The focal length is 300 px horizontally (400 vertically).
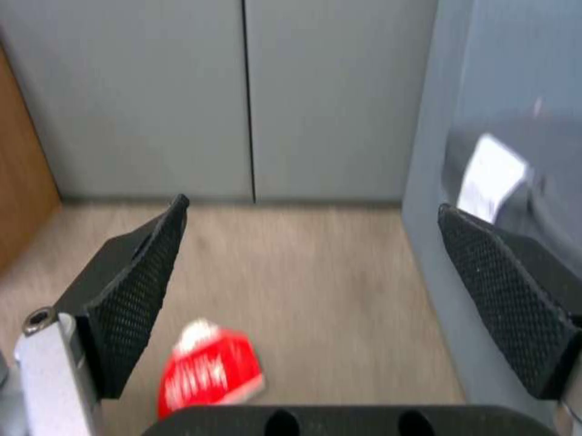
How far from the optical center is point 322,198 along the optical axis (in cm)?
81.8

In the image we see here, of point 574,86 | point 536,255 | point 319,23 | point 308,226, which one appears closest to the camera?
point 536,255

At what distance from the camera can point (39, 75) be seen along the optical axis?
69.3 centimetres

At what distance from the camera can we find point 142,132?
750 millimetres

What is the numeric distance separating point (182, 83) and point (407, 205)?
0.593 metres

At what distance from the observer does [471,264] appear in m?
0.101

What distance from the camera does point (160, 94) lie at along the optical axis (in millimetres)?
706

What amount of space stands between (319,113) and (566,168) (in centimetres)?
49.0

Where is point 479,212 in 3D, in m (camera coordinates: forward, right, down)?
(0.354, 0.230, -0.005)

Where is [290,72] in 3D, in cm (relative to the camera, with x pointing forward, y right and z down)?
(67.8, 0.0, -25.2)

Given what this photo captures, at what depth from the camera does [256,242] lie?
72.6cm

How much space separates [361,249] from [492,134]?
37.1 centimetres

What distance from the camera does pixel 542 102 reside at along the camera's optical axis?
0.485 m

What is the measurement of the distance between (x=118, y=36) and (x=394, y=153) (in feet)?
2.246

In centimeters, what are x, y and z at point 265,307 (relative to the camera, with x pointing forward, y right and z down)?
(58.8, -5.1, 13.5)

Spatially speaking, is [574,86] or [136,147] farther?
[136,147]

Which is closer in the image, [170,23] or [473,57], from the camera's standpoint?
[473,57]

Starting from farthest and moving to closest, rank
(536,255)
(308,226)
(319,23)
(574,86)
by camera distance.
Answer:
1. (308,226)
2. (319,23)
3. (574,86)
4. (536,255)

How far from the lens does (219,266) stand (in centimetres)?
67.0

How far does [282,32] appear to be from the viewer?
642 mm

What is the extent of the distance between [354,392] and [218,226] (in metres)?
0.461

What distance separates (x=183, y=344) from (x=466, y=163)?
0.465m
